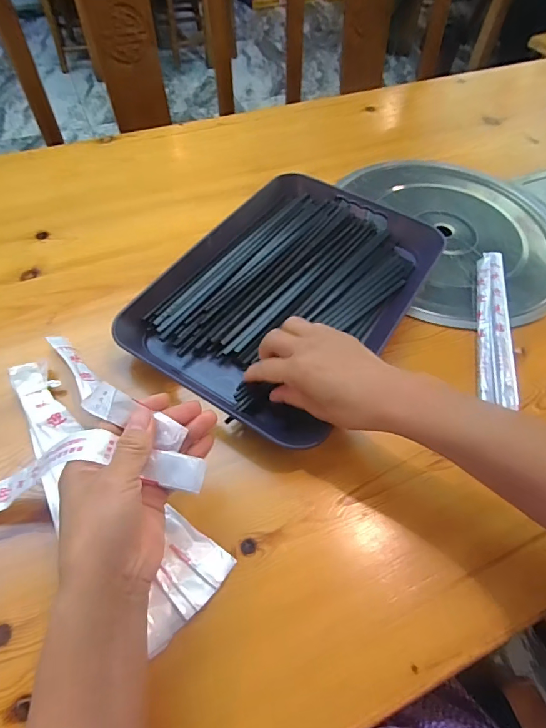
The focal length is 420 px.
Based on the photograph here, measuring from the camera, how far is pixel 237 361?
41.8 centimetres

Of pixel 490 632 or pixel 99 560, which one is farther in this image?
pixel 490 632

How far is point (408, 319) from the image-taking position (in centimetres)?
47.8

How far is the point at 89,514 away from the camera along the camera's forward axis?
0.236 m

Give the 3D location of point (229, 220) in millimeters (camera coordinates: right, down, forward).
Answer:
(-54, -177, 516)

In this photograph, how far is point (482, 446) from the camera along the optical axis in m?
0.276

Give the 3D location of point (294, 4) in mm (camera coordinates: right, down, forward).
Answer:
(41, -679, 787)

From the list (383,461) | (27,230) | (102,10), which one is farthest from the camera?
(102,10)

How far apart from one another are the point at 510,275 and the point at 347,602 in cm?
44.3

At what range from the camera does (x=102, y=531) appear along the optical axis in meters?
0.236

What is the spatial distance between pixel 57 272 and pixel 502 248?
57.3cm

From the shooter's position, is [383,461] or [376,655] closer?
[376,655]

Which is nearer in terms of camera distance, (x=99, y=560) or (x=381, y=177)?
(x=99, y=560)

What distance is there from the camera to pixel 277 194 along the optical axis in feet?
1.798

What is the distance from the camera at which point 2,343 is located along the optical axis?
429mm

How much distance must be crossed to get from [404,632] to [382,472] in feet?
0.395

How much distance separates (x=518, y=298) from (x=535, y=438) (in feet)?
1.020

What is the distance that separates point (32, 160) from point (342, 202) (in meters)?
0.445

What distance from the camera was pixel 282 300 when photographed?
459 mm

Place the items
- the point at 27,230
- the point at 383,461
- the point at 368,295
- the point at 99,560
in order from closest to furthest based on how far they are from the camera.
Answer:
the point at 99,560 → the point at 383,461 → the point at 368,295 → the point at 27,230

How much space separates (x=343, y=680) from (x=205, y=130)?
752 millimetres

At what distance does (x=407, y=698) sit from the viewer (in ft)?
0.937

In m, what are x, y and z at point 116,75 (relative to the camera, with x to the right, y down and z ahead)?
(-0.292, -0.539, 0.777)
